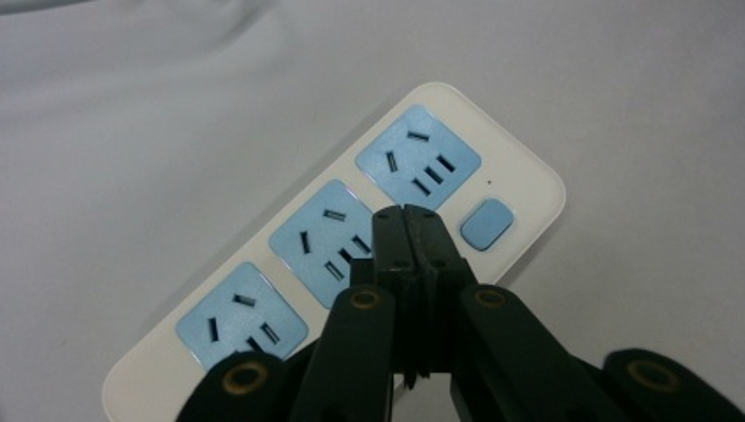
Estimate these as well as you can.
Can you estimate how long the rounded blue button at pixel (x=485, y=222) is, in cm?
It comes to about 1.9 cm.
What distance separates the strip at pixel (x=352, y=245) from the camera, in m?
Somewhere near 0.133 m.
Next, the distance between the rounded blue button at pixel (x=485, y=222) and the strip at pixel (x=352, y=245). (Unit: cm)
Just about 4.7 cm.
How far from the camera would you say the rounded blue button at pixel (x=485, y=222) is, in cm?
That's 13.1 cm.
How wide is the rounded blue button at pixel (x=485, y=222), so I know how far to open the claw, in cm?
roughly 1.2 cm
